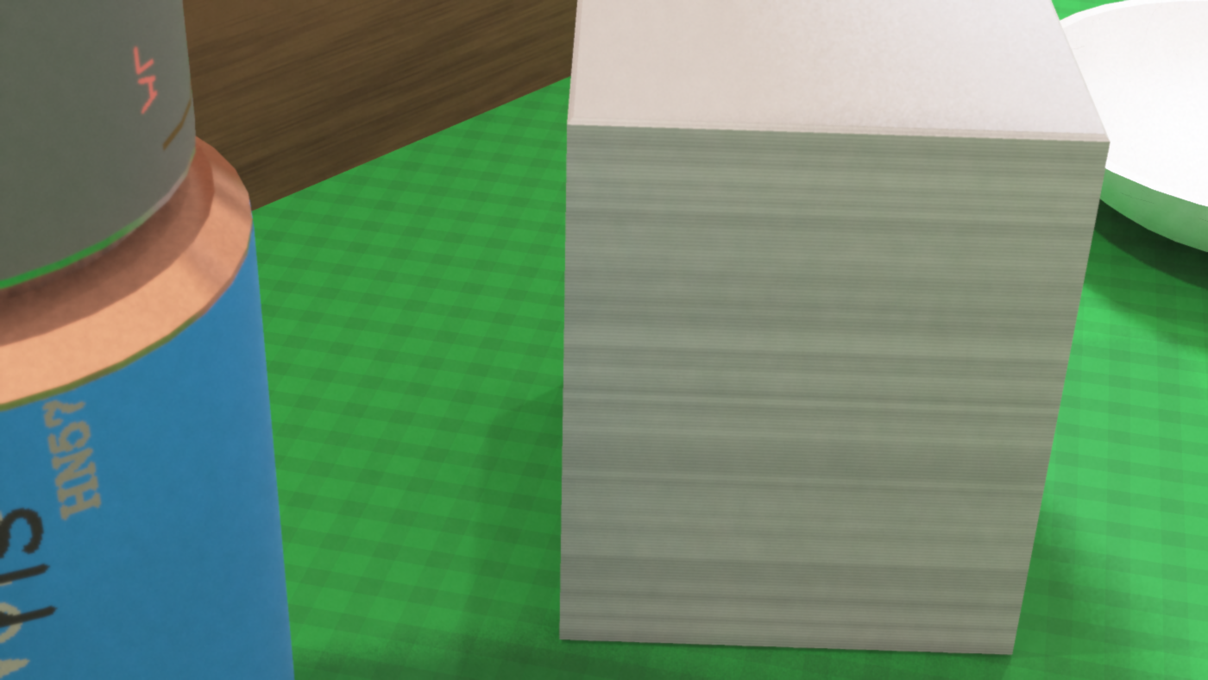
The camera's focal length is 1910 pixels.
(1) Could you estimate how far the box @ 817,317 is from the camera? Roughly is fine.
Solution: 28 cm
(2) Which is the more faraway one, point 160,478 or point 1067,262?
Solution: point 1067,262
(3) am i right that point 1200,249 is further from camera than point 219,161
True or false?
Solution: true
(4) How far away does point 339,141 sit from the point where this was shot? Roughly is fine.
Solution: 45 cm
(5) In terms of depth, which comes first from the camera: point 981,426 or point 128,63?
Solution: point 128,63
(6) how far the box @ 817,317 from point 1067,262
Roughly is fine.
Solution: 4 cm
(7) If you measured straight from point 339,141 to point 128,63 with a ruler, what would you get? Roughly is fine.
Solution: 25 cm
